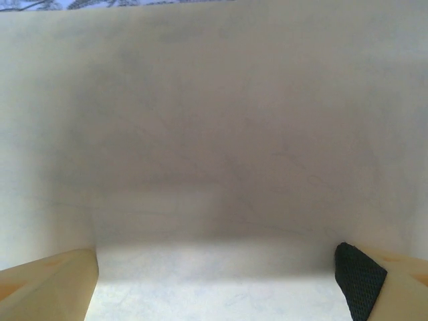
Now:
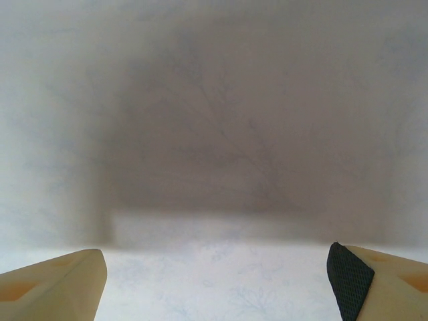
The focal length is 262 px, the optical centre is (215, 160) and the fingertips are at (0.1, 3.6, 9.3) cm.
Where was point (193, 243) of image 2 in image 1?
[172, 278]
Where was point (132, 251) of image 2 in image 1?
[107, 293]
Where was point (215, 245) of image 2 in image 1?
[197, 278]
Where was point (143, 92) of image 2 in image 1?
[93, 123]
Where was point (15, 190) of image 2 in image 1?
out of view
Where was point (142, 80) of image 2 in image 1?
[90, 110]
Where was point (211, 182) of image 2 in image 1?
[181, 212]
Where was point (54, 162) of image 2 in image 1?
[7, 209]
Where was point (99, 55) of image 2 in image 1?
[38, 88]
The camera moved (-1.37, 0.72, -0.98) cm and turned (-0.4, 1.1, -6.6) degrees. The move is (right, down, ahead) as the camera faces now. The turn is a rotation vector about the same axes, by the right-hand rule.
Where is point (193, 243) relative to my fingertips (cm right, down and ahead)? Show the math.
Same point in image 1: (172, 278)
Lens distortion: small
Corrected for the turn = (172, 278) rotated by (0.4, -1.1, 6.6) degrees = (154, 270)
Shift in x = 154 − 193 = -39 px
Pixels from centre = 154 − 215 = -61 px
Depth = (focal length × move right − pixels from centre × move ahead) ÷ shift = (262 × (-1.37) − (-61) × (-0.98)) ÷ (-39) = (-358.94 − 59.78) ÷ (-39) = -418.72 ÷ (-39) = 10.7 cm
Right of the camera = (x − centre x) × depth ÷ focal length = (193 − 215) × 10.7 ÷ 262 = -0.9 cm
Down from the camera = (y − centre y) × depth ÷ focal length = (243 − 160) × 10.7 ÷ 262 = 3.4 cm
Offset = (right, down, depth) − fingertips = (-0.9, 3.4, 10.7) − (0.1, 3.6, 9.3) = (-1.0, -0.2, 1.4) cm
Would the fingertips close on that exact spot? maybe
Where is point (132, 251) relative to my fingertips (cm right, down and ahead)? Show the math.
Same point in image 1: (107, 293)
Lens distortion: small
Corrected for the turn = (107, 293) rotated by (0.4, -1.1, 6.6) degrees = (87, 278)
Shift in x = 87 − 132 = -45 px
Pixels from centre = 87 − 215 = -128 px
Depth = (focal length × move right − pixels from centre × move ahead) ÷ shift = (262 × (-1.37) − (-128) × (-0.98)) ÷ (-45) = (-358.94 − 125.44) ÷ (-45) = -484.38 ÷ (-45) = 10.8 cm
Right of the camera = (x − centre x) × depth ÷ focal length = (132 − 215) × 10.8 ÷ 262 = -3.4 cm
Down from the camera = (y − centre y) × depth ÷ focal length = (251 − 160) × 10.8 ÷ 262 = 3.8 cm
Offset = (right, down, depth) − fingertips = (-3.4, 3.8, 10.8) − (0.1, 3.6, 9.3) = (-3.5, 0.2, 1.5) cm
Would the fingertips close on that exact spot? maybe
